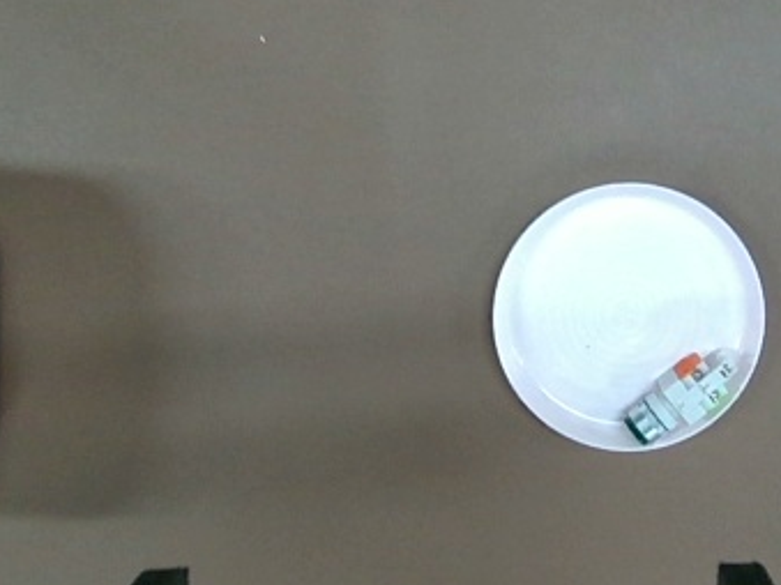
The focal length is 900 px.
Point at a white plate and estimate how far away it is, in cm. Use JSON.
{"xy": [630, 277], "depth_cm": 62.1}
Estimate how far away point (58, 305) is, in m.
0.645
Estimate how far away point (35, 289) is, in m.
0.645
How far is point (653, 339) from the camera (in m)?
0.623
